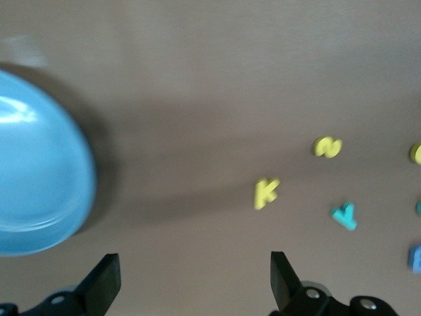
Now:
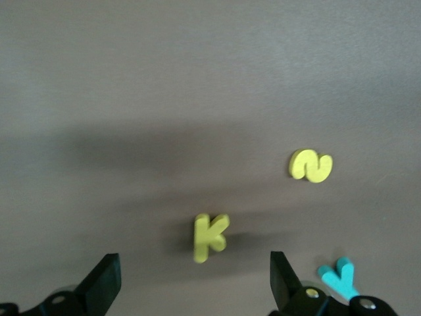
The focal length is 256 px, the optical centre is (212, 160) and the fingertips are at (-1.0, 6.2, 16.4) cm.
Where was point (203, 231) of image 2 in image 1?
[260, 190]
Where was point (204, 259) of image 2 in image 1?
[260, 207]
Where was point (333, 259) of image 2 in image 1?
[340, 203]
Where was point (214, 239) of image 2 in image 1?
[267, 195]
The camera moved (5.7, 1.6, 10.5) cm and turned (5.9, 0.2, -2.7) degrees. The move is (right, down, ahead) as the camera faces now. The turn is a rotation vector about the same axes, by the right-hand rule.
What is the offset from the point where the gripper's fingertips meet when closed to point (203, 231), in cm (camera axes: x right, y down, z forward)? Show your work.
In image 1: (260, 190)
Lens distortion: small
Without the rotation = (260, 190) rotated by (-5.9, -0.2, 2.7) degrees = (258, 219)
Shift in x = 258 - 203 = 55 px
Pixels from centre = 258 - 212 = 46 px
Depth = (focal length * move right - pixels from centre * move ahead) / shift = (256 * 5.7 - 46 * 10.5) / 55 = (1459.2 - 483) / 55 = 976.2 / 55 = 17.7 cm
Right of the camera = (x - centre x) * depth / focal length = (203 - 212) * 17.7 / 256 = -0.6 cm
Down from the camera = (y - centre y) * depth / focal length = (231 - 160) * 17.7 / 256 = 4.9 cm
From the fingertips = (right, down, depth) - fingertips = (-0.6, 4.9, 17.7) - (-1.0, 6.2, 16.4) = (0.4, -1.3, 1.3) cm
Would the fingertips close on that exact spot? maybe
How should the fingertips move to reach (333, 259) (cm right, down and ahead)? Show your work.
In image 1: (340, 203)
Lens distortion: small
Without the rotation = (340, 203) rotated by (-5.9, -0.2, 2.7) degrees = (339, 237)
Shift in y = 237 - 259 = -22 px
Pixels from centre = 237 - 160 = 77 px
Depth = (focal length * move down - pixels from centre * move ahead) / shift = (256 * 1.6 - 77 * 10.5) / (-22) = (409.6 - 808.5) / (-22) = -398.9 / (-22) = 18.1 cm
Right of the camera = (x - centre x) * depth / focal length = (333 - 212) * 18.1 / 256 = 8.6 cm
Down from the camera = (y - centre y) * depth / focal length = (259 - 160) * 18.1 / 256 = 7.0 cm
From the fingertips = (right, down, depth) - fingertips = (8.6, 7.0, 18.1) - (-1.0, 6.2, 16.4) = (9.6, 0.8, 1.7) cm
Would the fingertips close on that exact spot? no
